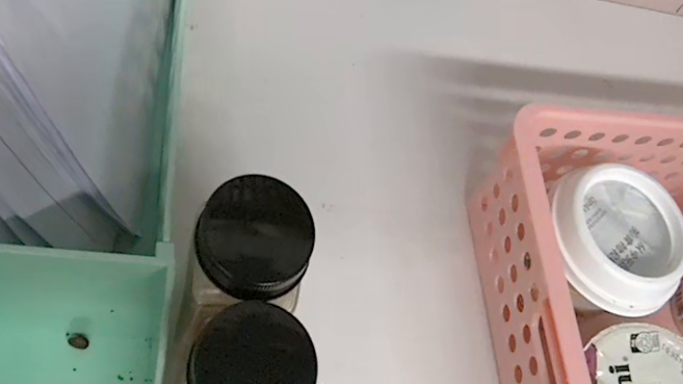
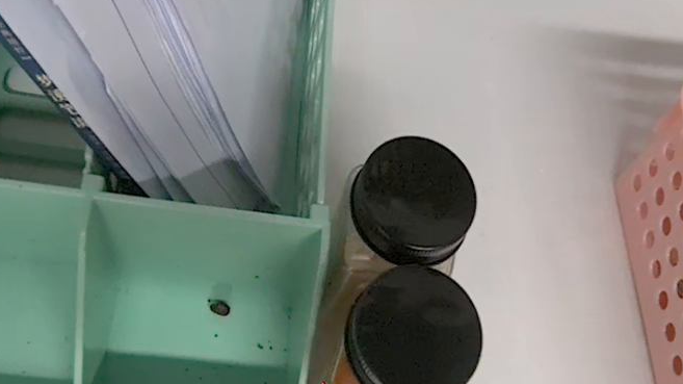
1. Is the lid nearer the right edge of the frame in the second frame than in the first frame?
Yes
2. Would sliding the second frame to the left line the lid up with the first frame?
Yes
